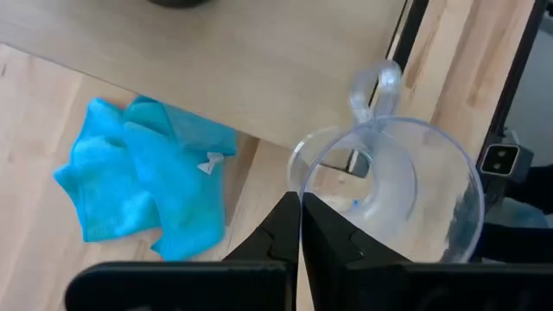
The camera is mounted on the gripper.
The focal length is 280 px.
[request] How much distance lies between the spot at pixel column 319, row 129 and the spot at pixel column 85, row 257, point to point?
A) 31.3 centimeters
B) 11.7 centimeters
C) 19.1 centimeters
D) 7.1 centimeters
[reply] A
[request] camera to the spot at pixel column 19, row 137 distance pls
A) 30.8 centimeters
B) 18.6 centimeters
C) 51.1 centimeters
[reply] A
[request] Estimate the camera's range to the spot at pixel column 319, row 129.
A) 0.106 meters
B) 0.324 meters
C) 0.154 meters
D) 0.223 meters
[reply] D
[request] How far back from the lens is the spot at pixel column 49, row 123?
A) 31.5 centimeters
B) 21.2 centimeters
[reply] A
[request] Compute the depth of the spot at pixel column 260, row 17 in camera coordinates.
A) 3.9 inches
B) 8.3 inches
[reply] B
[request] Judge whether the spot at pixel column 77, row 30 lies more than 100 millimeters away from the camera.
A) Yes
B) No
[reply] A
